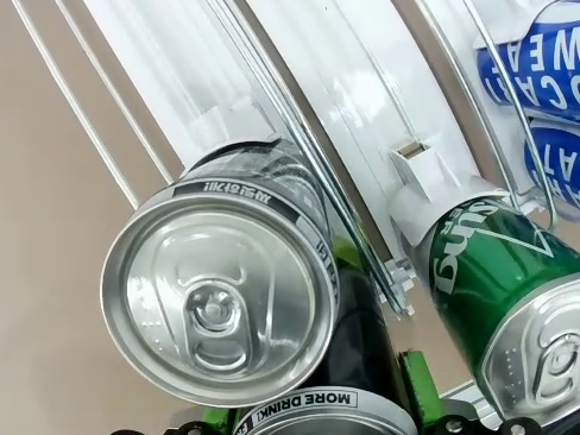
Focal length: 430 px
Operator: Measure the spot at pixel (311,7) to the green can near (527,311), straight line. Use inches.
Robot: 6.9
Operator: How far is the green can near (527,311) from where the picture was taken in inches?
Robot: 3.7
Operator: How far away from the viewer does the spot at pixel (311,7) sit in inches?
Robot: 7.9
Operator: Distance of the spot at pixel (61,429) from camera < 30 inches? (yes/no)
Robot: yes
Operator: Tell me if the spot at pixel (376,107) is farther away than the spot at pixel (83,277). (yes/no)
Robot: no
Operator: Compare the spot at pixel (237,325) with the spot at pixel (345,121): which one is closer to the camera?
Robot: spot at pixel (237,325)
